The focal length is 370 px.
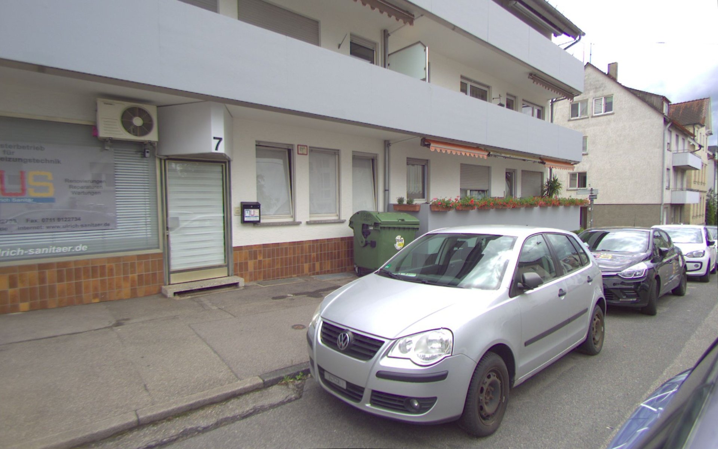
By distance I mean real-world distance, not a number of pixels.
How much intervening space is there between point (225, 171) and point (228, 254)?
1.51 meters

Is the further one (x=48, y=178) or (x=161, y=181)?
(x=161, y=181)

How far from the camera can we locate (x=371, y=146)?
9.33 metres

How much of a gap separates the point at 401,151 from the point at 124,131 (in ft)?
21.5

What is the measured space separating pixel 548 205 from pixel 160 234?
479 inches

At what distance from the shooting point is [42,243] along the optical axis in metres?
5.28

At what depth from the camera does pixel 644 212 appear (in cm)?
2596

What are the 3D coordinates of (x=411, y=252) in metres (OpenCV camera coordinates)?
(0.63, 0.34, 4.10)

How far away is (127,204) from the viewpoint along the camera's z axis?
5.94 metres

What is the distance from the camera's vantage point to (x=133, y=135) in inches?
219

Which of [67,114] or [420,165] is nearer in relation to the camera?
[67,114]

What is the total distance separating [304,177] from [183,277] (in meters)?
3.09

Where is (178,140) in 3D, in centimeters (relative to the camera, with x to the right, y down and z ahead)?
(-284, -124, 601)

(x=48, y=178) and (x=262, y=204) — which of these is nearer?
(x=48, y=178)

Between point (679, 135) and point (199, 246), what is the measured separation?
113ft

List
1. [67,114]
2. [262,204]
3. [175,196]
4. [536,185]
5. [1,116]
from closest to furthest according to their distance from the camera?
[1,116], [67,114], [175,196], [262,204], [536,185]

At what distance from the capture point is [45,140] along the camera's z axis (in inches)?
206

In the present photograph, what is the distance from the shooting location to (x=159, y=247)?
623cm

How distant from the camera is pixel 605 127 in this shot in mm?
27428

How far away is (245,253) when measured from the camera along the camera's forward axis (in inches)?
283

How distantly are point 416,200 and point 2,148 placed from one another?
8.70 meters

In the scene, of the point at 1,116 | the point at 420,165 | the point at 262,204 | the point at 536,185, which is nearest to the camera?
the point at 1,116

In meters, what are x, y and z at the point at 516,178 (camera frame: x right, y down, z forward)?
(6.39, -1.58, 14.55)
